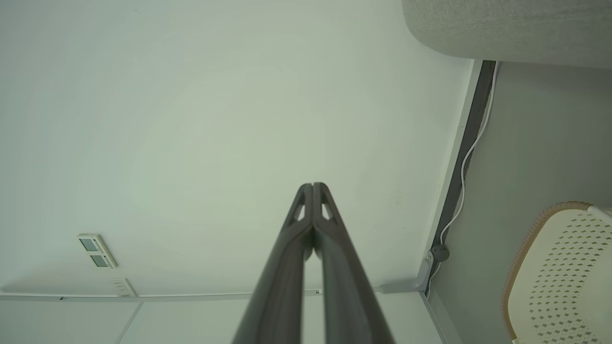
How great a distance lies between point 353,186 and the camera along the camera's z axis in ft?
2.182

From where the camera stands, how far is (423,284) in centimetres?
80.9

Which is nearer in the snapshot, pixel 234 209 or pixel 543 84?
pixel 543 84

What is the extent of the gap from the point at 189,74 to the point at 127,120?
0.195m

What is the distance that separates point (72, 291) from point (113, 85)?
85.1 cm

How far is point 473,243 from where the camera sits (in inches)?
24.69

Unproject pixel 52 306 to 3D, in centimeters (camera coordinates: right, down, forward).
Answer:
(-94.1, 50.6, 82.2)

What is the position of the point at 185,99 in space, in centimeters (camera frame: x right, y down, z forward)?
(-27.1, -16.1, 53.1)

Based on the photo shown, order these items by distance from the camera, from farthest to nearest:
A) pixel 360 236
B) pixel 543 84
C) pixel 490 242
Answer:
pixel 360 236 → pixel 490 242 → pixel 543 84

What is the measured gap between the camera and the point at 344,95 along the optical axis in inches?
21.45

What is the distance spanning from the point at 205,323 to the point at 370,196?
687 millimetres

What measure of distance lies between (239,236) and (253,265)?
0.442 feet

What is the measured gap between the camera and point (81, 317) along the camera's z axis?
0.790m

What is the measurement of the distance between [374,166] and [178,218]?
58.3 cm

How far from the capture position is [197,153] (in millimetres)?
595

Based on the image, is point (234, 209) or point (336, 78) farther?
point (234, 209)

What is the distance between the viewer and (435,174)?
0.653 meters

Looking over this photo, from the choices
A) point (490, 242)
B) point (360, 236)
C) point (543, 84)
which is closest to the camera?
point (543, 84)

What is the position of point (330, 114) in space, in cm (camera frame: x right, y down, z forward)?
(6.0, -13.3, 56.5)

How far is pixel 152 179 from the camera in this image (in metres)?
0.628

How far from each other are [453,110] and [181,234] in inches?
32.76

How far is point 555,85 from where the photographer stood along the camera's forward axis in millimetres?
392

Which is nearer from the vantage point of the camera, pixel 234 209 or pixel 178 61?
pixel 178 61
